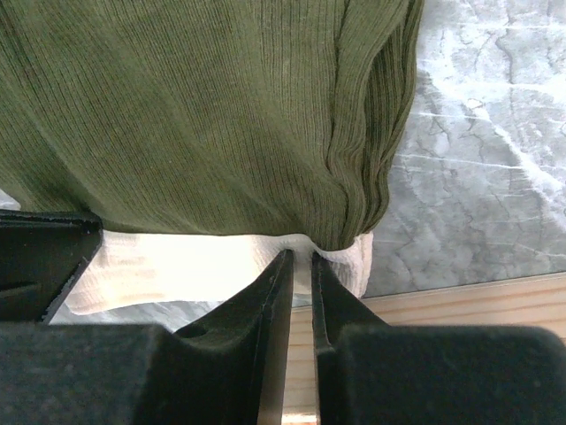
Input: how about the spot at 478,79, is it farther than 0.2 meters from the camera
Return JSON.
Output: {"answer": false}
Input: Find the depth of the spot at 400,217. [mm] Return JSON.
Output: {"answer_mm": 135}
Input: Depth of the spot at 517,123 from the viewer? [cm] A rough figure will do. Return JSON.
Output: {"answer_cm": 11}
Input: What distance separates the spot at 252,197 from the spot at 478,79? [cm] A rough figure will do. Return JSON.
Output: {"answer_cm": 8}
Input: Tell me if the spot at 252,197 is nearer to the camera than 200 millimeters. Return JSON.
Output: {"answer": true}
